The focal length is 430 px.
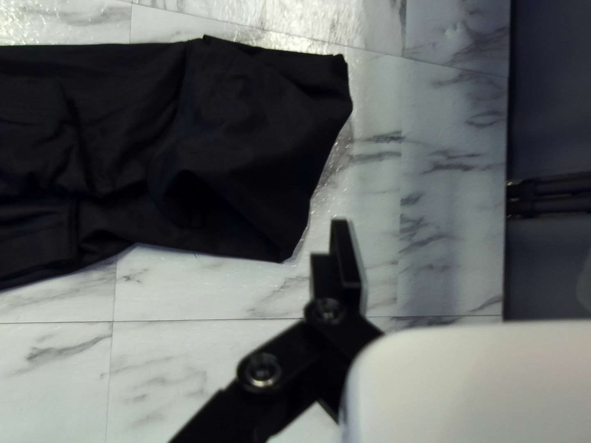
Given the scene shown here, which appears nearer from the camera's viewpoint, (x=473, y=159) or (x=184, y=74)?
(x=184, y=74)

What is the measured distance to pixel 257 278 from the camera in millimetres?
441

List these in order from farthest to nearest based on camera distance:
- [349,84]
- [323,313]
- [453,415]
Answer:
[349,84], [323,313], [453,415]

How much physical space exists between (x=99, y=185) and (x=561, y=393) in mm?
370

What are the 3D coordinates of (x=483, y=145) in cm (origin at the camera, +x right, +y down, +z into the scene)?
(23.7, -9.5, 54.8)

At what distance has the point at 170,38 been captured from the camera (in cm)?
42.0

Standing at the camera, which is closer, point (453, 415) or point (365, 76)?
point (453, 415)

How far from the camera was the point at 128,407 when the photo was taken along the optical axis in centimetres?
39.4

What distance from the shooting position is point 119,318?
15.56 inches

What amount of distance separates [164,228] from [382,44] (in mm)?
322

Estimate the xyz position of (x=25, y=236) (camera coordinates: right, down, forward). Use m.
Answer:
(-0.224, 0.012, 0.357)

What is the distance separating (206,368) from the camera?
0.420 metres

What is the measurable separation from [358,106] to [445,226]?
0.585ft

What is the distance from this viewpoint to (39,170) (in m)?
0.341

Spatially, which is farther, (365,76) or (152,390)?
(365,76)

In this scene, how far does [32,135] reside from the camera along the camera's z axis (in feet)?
1.132

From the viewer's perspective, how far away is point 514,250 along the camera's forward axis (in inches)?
22.04

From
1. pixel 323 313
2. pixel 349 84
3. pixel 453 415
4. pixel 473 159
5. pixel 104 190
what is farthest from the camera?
pixel 473 159

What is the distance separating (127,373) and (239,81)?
0.287 m

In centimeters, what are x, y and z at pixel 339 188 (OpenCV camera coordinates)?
(4.8, -3.7, 47.8)

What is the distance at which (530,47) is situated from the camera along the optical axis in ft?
1.849

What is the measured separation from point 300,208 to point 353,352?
36.1cm

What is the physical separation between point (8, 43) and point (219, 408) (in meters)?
0.416
